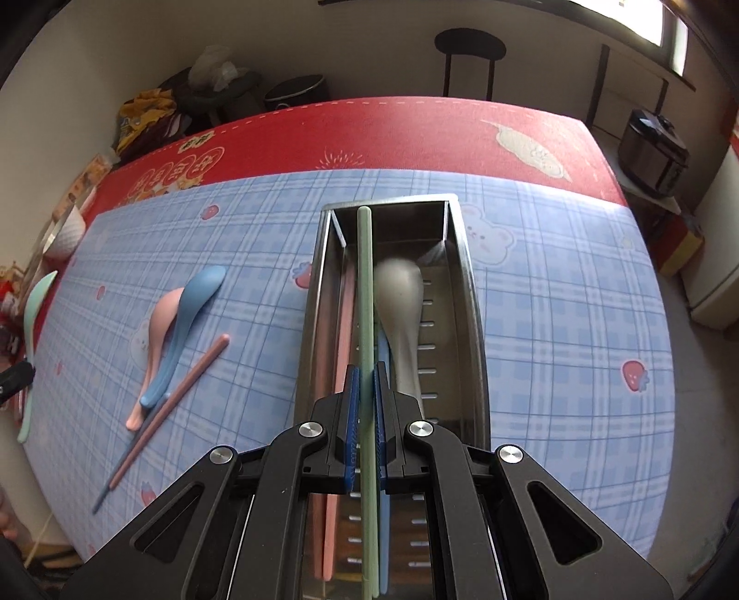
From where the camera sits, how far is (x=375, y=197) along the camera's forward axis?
24.6 centimetres

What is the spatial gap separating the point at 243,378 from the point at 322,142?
0.934ft

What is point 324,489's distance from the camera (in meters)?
0.07

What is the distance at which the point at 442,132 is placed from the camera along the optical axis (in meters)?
0.28

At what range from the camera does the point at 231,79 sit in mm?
709

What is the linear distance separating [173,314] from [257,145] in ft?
0.91

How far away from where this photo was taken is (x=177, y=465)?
16.4 cm

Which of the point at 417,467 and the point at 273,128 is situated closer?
the point at 417,467

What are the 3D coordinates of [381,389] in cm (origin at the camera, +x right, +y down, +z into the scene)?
(0.6, 2.9, 9.9)

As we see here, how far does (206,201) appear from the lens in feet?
1.00

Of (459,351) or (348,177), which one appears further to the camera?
(348,177)

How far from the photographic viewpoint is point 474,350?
0.13 m

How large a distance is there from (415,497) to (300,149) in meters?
0.37

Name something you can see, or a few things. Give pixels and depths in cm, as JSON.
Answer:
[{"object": "green chopstick", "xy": [365, 296], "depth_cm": 13.2}, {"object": "metal tray", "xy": [467, 296], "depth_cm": 14.6}]

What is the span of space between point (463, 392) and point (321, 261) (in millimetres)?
114

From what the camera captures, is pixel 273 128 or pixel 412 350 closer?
pixel 412 350

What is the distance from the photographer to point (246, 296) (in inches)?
8.71

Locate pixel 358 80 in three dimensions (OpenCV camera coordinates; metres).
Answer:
(-0.025, -0.876, 0.849)
